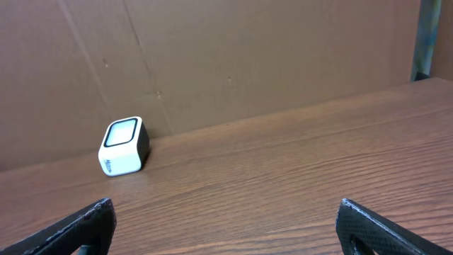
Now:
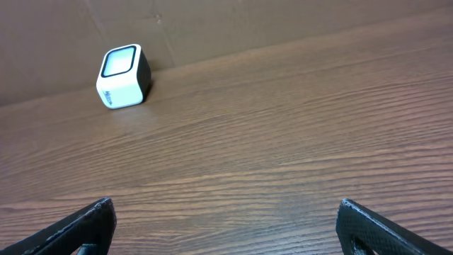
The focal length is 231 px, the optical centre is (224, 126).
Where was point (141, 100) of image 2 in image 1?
[139, 167]
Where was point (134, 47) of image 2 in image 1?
[135, 119]
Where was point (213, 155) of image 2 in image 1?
[206, 224]
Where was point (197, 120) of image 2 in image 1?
[192, 188]
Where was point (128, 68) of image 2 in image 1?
[129, 138]
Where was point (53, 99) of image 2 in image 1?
[52, 165]
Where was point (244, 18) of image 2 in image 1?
[233, 94]
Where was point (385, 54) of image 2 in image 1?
[354, 125]
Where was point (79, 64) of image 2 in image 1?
[82, 132]
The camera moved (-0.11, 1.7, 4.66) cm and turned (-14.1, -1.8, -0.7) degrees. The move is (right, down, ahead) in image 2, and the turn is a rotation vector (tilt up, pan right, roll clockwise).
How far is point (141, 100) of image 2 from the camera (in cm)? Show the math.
In image 1: (139, 167)
Lens distortion: small
With the camera's turn undone = (139, 167) rotated by (14.1, 1.8, 0.7) degrees = (148, 109)
Parallax in y = 109 - 100 = 9 px, too small to triangulate
Depth: about 47.2 cm
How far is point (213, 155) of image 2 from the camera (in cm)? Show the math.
In image 1: (206, 224)
Lens distortion: small
With the camera's turn undone = (206, 224) rotated by (14.1, 1.8, 0.7) degrees = (214, 162)
Parallax in y = 162 - 155 = 7 px, too small to triangulate
Depth: about 31.0 cm
